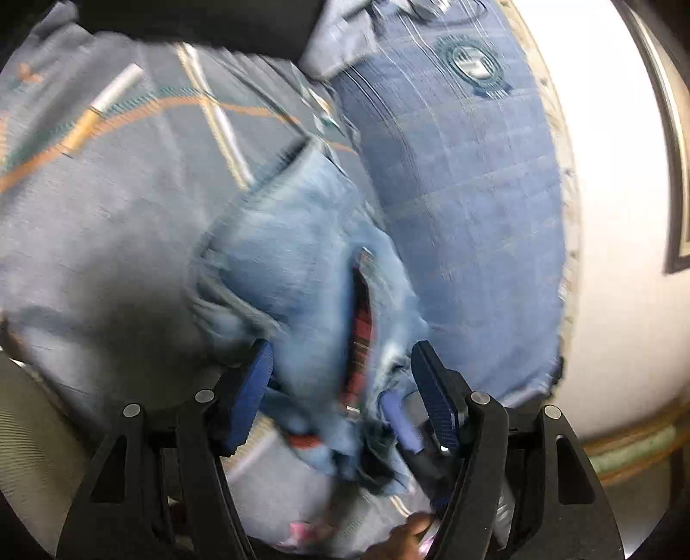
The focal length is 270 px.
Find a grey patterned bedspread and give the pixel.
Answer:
[108,207]

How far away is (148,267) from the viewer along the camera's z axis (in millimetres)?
108

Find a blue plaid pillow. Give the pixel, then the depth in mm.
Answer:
[466,207], 468 mm

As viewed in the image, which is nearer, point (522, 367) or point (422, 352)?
point (422, 352)

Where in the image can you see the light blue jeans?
[302, 276]

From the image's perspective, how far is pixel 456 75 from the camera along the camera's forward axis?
1.142 ft

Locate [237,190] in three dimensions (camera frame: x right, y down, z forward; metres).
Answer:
(-0.075, -0.066, 0.172)

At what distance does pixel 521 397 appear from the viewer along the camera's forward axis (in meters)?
0.700

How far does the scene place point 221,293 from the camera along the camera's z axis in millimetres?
133

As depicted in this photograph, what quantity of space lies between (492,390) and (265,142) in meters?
0.868

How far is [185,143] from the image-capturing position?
13.3 cm

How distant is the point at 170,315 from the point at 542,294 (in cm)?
76.3

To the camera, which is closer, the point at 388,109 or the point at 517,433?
the point at 517,433

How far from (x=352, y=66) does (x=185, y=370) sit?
49.8 centimetres

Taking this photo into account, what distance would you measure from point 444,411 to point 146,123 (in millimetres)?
208

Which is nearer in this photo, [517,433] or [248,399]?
[517,433]

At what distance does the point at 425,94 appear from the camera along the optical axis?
1.222 ft

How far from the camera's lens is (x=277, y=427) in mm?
177

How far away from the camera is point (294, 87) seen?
0.272 m

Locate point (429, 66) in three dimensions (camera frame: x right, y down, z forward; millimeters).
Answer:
(159, -394, 344)
